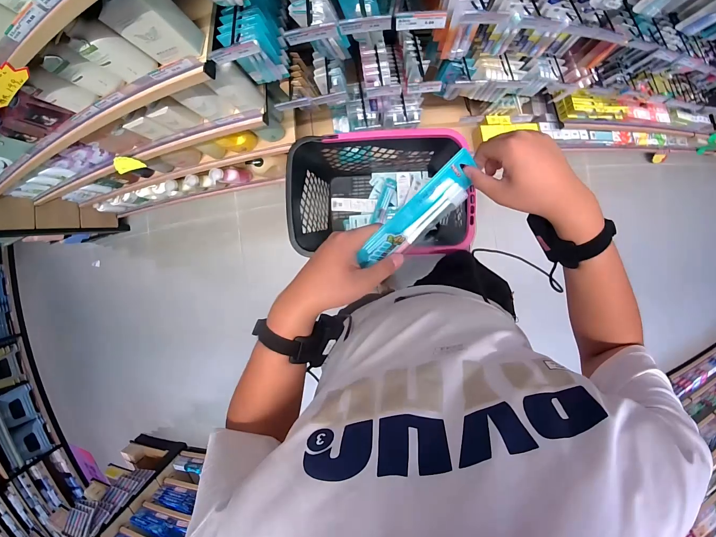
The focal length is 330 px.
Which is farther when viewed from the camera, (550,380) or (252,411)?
(252,411)

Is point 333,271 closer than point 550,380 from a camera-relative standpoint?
No

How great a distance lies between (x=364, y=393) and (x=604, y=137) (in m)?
1.562

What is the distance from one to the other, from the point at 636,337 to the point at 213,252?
176.3 cm

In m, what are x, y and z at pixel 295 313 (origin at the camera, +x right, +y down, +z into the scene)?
(-0.070, 0.050, 0.361)

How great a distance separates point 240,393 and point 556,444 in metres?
0.349

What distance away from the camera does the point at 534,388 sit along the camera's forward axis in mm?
237

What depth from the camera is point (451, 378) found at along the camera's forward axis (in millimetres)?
269

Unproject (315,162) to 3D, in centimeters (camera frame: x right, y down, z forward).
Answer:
(-15.3, -37.5, 111.1)

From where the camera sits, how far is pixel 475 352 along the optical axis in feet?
0.989

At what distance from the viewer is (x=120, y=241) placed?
5.394 feet

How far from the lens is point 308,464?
214 mm

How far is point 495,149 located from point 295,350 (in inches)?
12.60

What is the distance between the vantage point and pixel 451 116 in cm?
112.8

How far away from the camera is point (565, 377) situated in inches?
9.44

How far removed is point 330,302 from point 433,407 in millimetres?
172

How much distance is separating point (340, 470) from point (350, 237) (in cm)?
24.2

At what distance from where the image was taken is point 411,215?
0.378 meters

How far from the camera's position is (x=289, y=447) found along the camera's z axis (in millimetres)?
237

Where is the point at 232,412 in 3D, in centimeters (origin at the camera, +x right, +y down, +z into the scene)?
(-16.1, 18.7, 37.0)
